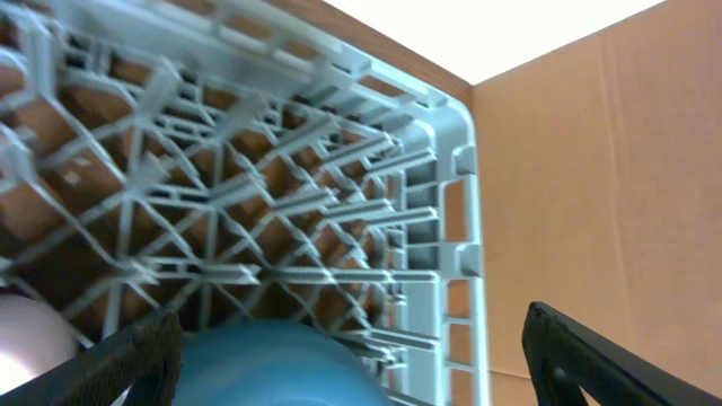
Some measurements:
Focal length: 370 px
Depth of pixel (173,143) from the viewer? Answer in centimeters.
25.5

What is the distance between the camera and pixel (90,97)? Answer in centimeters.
23.5

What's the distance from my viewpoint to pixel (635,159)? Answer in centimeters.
38.4

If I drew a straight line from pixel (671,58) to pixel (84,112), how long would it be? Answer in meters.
0.526

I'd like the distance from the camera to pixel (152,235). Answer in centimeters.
24.2

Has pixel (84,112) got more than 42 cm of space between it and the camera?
no

